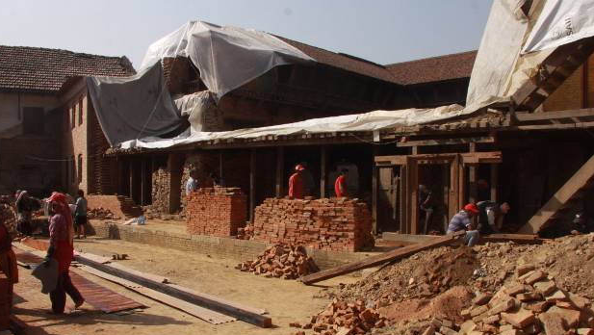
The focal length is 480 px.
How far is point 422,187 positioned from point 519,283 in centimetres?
660

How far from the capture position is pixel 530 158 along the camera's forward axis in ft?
39.2

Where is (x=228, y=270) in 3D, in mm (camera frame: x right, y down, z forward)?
(-1499, 2267, 10498)

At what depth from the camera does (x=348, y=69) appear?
67.9 ft

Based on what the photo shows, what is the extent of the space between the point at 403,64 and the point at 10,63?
21367mm

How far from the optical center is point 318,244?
1013 centimetres

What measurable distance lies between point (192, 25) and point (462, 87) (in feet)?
38.1

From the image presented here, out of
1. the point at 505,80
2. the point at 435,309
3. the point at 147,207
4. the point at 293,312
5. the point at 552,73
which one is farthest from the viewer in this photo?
the point at 147,207

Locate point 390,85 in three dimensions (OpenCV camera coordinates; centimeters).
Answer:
(432, -381, 2249)

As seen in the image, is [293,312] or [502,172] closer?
[293,312]

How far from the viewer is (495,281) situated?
239 inches

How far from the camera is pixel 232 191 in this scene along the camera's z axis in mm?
12825

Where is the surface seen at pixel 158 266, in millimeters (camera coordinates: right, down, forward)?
(-3166, 2253, 10918)

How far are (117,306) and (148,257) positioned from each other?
17.6ft

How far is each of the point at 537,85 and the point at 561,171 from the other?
3.31 m

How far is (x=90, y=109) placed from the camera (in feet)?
72.4

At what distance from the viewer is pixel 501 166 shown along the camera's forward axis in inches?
502

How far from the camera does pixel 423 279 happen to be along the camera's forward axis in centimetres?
689

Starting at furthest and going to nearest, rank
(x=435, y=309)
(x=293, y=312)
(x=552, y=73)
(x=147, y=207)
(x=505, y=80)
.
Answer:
(x=147, y=207) → (x=505, y=80) → (x=552, y=73) → (x=293, y=312) → (x=435, y=309)

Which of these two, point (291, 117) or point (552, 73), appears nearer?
point (552, 73)

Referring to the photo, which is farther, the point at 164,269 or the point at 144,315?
the point at 164,269

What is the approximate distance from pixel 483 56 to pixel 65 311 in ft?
35.3

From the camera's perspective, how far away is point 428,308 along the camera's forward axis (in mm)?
5960
